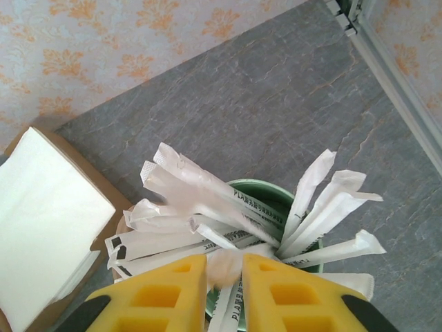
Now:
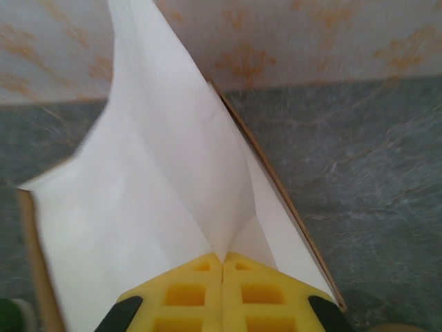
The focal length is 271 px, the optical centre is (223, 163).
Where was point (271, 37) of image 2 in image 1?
[53, 90]
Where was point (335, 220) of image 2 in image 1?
[134, 173]
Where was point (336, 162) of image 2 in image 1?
[127, 141]
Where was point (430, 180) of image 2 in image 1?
[174, 130]
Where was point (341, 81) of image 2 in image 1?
[120, 94]
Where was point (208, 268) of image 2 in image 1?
on the gripper
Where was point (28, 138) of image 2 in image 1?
out of view
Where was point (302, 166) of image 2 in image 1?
[111, 151]
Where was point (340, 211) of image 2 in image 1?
[135, 166]
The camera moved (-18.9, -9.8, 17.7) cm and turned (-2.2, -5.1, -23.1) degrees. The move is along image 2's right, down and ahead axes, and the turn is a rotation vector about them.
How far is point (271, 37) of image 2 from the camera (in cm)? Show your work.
Same point in image 1: (53, 90)
Lens distortion: small
With the camera's turn undone = (53, 90) rotated by (2.2, 5.1, 23.1) degrees = (124, 28)
Shift in x = 124 - 271 = -147 px
Pixels from centre = 124 - 223 = -99 px
Depth = (focal length · move right - pixels from centre · move ahead) / shift = (271 · (-18.9) - (-99) · 17.7) / (-147) = (-5121.9 - (-1752.3)) / (-147) = -3369.6 / (-147) = 22.9 cm
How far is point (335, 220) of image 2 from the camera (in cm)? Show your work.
Same point in image 1: (134, 173)
Lens distortion: small
With the camera's turn undone = (134, 173) rotated by (2.2, 5.1, 23.1) degrees = (164, 133)
Shift in x = 164 - 335 = -171 px
Pixels from centre = 164 - 223 = -59 px
Depth = (focal length · move right - pixels from centre · move ahead) / shift = (271 · (-18.9) - (-59) · 17.7) / (-171) = (-5121.9 - (-1044.3)) / (-171) = -4077.6 / (-171) = 23.8 cm
